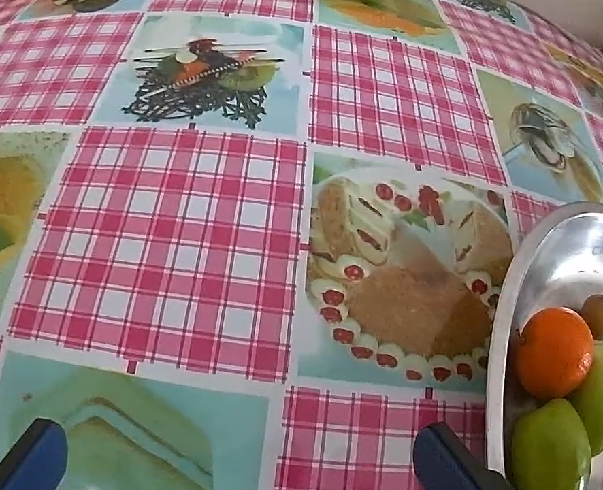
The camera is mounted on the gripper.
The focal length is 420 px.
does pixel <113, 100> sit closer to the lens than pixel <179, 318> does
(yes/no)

No.

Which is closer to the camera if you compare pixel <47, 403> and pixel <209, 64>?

Pixel <47, 403> is nearer the lens.

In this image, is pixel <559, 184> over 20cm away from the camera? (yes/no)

Yes.

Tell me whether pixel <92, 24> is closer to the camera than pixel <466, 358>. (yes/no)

No.

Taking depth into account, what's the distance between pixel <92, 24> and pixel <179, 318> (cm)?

The distance is about 24.4cm.

